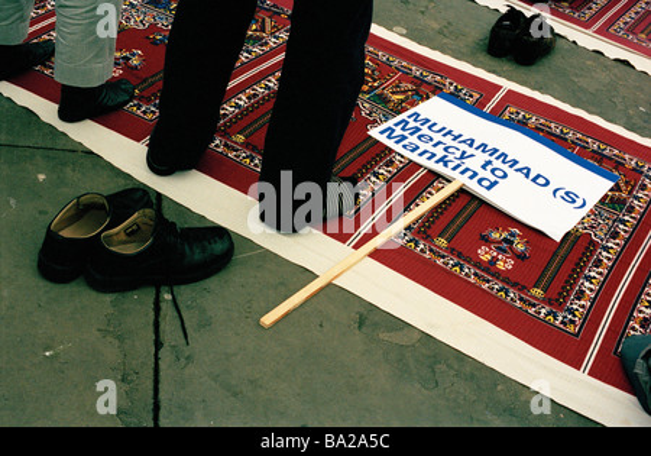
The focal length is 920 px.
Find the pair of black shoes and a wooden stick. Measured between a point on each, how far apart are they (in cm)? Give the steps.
Pair of black shoes: pixel (128, 245), depth ≈ 164.3 cm
Wooden stick: pixel (358, 255), depth ≈ 176.6 cm
Difference in the image plane ≈ 41.5 cm
Depth difference = 176.6 - 164.3 = 12.3 cm
Distance = sqrt(difference in the image plane^2 + depth difference^2) = sqrt(41.5^2 + 12.3^2) = 43.3 cm
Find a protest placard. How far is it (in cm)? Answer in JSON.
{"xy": [499, 162], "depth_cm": 203.8}
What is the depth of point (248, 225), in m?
1.81
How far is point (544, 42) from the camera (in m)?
2.50
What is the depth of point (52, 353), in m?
1.54
